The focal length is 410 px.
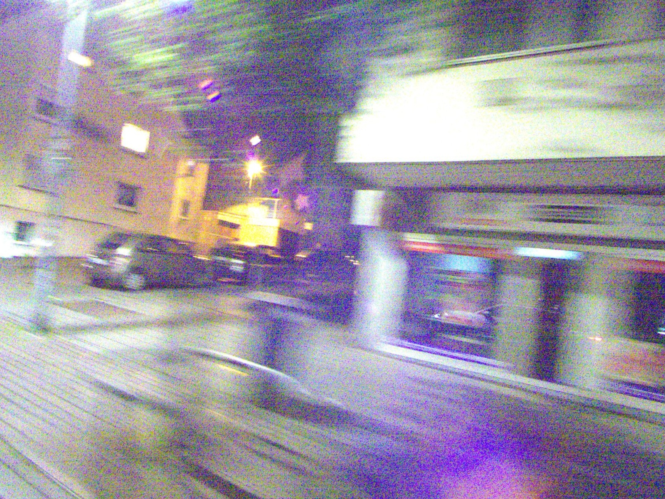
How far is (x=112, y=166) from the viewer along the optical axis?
18279mm

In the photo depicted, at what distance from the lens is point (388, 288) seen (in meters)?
7.53

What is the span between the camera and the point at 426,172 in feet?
21.5

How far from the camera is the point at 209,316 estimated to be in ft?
27.8

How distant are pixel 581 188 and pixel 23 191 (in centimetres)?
1797

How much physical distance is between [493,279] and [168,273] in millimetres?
8900

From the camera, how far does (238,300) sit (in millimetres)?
10979

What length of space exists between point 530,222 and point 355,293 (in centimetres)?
968

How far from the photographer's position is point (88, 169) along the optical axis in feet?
57.1

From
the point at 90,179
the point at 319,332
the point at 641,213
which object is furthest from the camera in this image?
the point at 90,179

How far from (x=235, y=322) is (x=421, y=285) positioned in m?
4.37

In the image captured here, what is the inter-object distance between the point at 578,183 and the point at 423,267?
165 inches

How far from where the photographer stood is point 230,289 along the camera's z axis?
12647 millimetres

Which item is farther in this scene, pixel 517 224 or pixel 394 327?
pixel 394 327

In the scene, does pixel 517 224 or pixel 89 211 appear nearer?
pixel 517 224

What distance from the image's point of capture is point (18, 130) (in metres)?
15.0

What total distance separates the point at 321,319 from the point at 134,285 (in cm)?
505

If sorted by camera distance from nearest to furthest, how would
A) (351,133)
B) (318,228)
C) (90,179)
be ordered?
(351,133), (90,179), (318,228)

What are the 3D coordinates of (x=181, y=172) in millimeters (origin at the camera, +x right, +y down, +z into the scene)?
(-8177, -3988, 22022)

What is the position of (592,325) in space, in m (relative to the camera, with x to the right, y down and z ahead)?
(3.84, 1.08, 6.18)

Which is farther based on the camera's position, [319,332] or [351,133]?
[319,332]

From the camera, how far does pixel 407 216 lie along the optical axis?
7.56m

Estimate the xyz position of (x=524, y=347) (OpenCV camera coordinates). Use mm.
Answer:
(2990, 1470, 6483)
